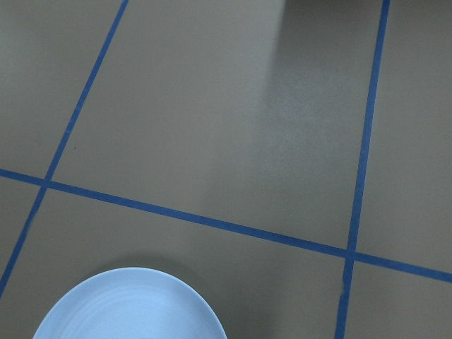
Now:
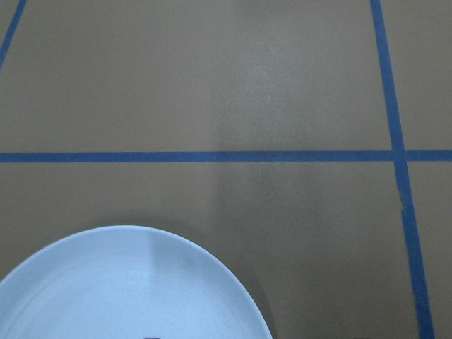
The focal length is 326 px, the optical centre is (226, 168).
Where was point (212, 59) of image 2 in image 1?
[235, 148]
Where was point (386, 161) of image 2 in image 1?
[339, 256]
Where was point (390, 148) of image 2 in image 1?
[345, 247]
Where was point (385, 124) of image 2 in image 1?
[347, 229]
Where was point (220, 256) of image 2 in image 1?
[212, 299]
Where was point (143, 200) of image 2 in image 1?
[167, 247]
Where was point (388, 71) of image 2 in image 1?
[360, 187]
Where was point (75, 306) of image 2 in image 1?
[114, 313]
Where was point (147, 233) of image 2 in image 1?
[167, 277]
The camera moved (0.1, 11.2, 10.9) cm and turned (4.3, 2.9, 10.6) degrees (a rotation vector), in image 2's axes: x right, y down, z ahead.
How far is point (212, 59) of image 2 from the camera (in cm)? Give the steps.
In image 1: (235, 148)
Lens distortion: small
With the camera's turn undone = (235, 148) rotated by (-4.3, -2.9, -10.6) degrees = (217, 173)
Shift in y = 173 - 59 = 114 px
Pixels from centre = 173 - 168 = 5 px
Depth = (focal length * move down - pixels from centre * move ahead) / shift = (326 * 11.2 - 5 * 10.9) / 114 = (3651.2 - 54.5) / 114 = 3596.7 / 114 = 31.5 cm
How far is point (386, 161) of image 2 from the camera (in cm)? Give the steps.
In image 1: (339, 256)
Lens distortion: small
With the camera's turn undone = (339, 256) rotated by (-4.3, -2.9, -10.6) degrees = (339, 260)
Shift in y = 260 - 161 = 99 px
Pixels from centre = 260 - 168 = 92 px
Depth = (focal length * move down - pixels from centre * move ahead) / shift = (326 * 11.2 - 92 * 10.9) / 99 = (3651.2 - 1002.8) / 99 = 2648.4 / 99 = 26.8 cm
